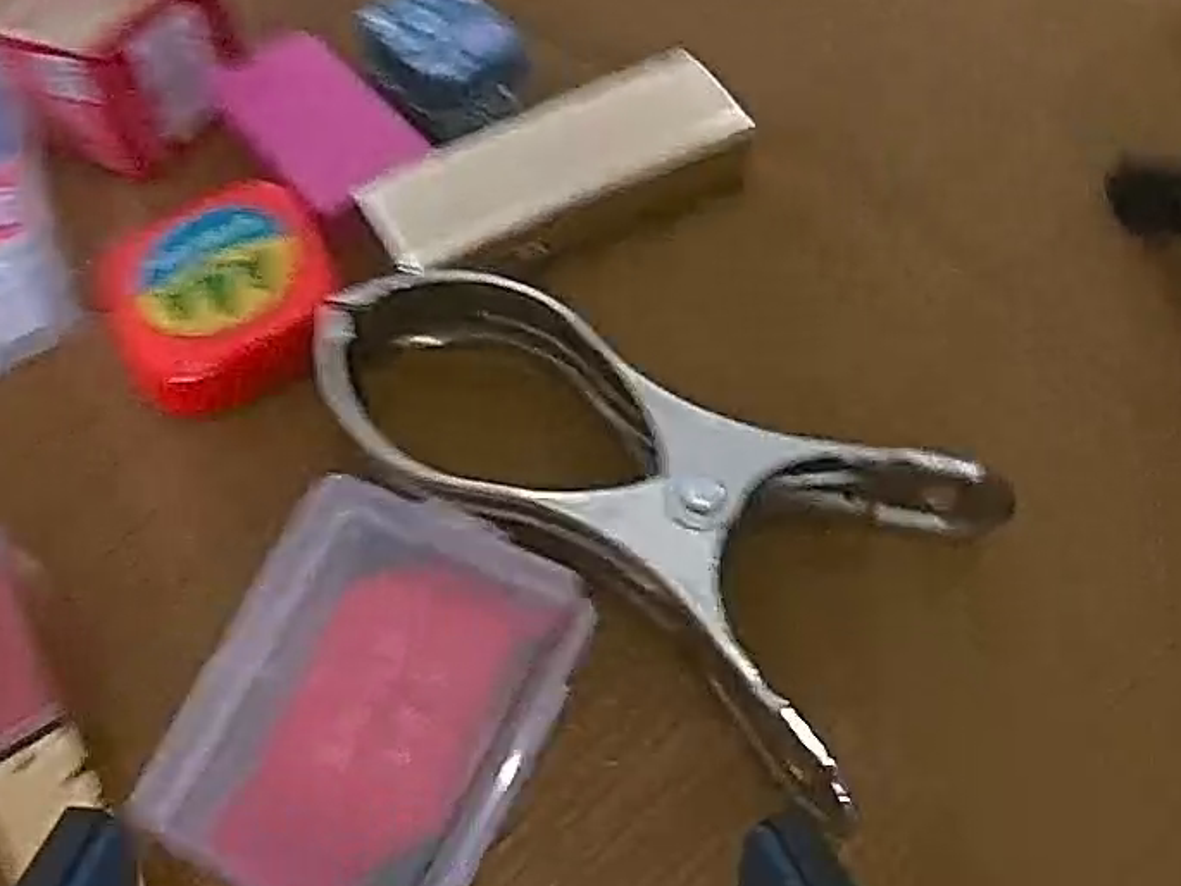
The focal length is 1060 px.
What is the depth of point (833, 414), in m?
0.196
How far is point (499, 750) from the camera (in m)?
0.168
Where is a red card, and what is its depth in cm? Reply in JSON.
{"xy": [381, 704], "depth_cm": 17.3}
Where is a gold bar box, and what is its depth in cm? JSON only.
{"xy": [562, 162], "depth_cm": 19.9}
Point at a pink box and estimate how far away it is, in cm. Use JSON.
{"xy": [316, 111], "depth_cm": 22.1}
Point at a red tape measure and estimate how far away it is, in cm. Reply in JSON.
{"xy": [218, 293], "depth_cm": 20.3}
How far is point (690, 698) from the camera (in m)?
0.177
